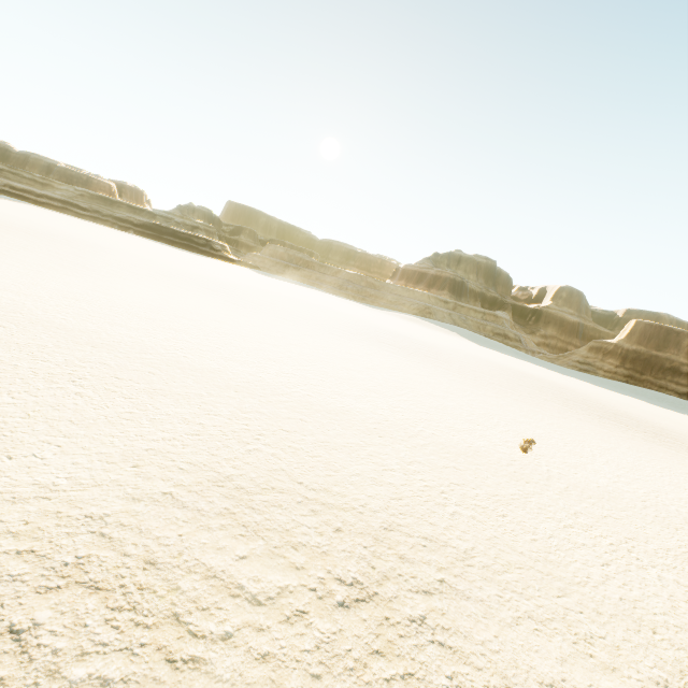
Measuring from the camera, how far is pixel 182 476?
486 centimetres

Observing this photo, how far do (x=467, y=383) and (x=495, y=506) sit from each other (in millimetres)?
13858

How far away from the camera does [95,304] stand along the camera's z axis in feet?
40.8

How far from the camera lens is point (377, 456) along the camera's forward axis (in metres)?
7.31

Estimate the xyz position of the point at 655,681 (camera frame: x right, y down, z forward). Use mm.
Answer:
(3514, 3806, 3885)

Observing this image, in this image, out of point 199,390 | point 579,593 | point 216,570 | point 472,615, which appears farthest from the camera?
point 199,390

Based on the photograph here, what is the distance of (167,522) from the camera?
4.01 meters

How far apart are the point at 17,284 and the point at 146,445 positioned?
11.3 m

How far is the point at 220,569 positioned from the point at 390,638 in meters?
1.87

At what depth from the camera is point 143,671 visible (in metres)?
2.61

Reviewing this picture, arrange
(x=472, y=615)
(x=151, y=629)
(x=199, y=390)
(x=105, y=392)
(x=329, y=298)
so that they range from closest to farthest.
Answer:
1. (x=151, y=629)
2. (x=472, y=615)
3. (x=105, y=392)
4. (x=199, y=390)
5. (x=329, y=298)

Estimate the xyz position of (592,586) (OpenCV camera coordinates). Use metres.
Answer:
(3.76, 3.66, 5.20)

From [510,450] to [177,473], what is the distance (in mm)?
9185

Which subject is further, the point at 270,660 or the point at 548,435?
the point at 548,435

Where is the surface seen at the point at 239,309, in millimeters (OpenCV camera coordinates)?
(-6579, -2193, 21594)

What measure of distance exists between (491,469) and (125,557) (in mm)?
7761

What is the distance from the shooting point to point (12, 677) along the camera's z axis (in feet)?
7.75

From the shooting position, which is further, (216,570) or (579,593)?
(579,593)

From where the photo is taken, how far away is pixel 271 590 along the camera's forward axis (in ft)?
11.7

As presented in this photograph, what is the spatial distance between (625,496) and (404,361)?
1241cm

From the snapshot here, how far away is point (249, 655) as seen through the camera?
2926 mm

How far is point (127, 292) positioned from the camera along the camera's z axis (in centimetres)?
1617
